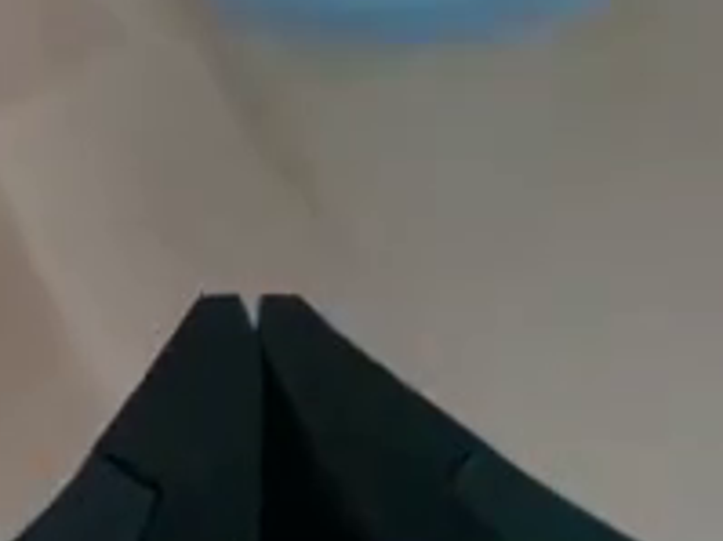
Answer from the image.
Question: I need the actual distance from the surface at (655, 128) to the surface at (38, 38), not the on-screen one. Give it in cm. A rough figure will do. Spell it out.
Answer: eleven centimetres

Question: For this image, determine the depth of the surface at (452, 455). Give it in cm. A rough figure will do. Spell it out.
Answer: eight centimetres

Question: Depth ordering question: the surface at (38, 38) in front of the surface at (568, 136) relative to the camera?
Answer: no

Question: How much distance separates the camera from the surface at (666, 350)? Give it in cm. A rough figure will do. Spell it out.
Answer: nineteen centimetres

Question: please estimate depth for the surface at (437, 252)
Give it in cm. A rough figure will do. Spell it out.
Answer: eighteen centimetres

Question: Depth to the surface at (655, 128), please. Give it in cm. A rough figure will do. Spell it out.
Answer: eighteen centimetres

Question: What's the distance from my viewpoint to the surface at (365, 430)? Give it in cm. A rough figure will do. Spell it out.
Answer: eight centimetres

